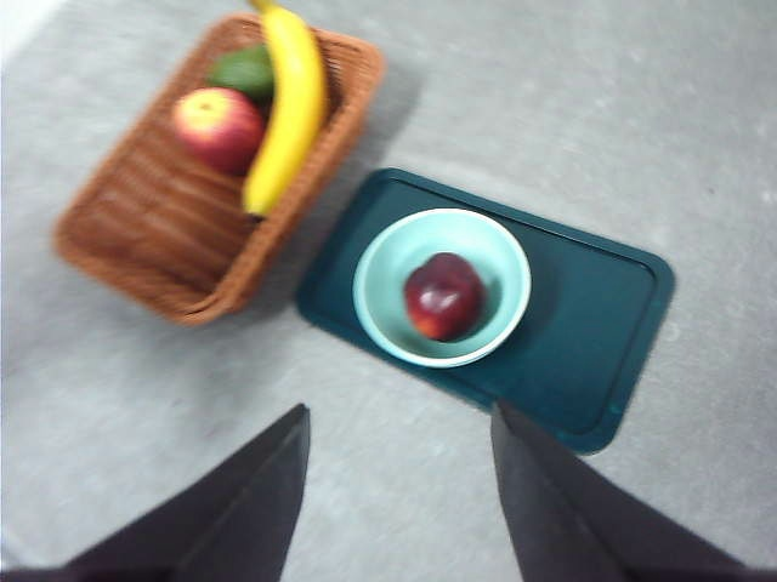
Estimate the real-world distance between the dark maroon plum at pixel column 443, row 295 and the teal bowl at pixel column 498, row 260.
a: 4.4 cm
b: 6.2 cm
b: 6.2 cm
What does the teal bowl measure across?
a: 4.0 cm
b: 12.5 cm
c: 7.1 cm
b: 12.5 cm
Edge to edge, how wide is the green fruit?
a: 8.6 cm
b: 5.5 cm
b: 5.5 cm
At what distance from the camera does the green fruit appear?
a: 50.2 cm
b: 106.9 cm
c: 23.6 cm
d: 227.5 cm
a: 50.2 cm
